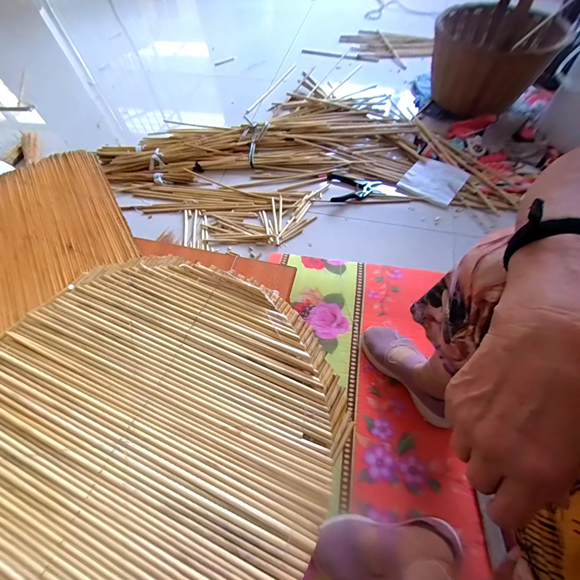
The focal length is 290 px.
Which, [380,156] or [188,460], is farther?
[380,156]

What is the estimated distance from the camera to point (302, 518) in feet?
1.26

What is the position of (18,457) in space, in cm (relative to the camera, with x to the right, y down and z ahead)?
(-38.1, 23.6, 41.2)

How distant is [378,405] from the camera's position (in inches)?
26.21

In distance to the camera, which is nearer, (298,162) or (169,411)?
(169,411)

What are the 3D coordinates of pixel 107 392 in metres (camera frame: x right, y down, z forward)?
(-0.281, 0.158, 0.453)

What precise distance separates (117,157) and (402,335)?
3.823 ft

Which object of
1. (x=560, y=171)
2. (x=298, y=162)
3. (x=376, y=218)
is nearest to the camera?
(x=560, y=171)

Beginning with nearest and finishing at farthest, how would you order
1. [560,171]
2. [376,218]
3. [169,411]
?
1. [560,171]
2. [169,411]
3. [376,218]

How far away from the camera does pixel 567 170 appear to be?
0.859 feet

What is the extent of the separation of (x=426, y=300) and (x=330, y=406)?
0.22 metres

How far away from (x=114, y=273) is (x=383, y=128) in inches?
47.77

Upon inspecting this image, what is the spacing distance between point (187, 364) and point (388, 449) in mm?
459

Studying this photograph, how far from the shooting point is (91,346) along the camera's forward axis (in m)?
0.49

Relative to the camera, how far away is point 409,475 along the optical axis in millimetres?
596

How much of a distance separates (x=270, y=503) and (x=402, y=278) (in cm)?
65.9

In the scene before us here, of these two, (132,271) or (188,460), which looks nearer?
(188,460)

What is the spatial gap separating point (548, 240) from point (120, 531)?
0.56 meters

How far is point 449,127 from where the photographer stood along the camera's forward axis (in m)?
1.28

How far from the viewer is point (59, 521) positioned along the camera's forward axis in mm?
378

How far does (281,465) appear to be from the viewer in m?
0.41

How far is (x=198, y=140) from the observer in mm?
1114

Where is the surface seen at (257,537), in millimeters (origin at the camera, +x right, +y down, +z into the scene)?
(-41, 314, 371)
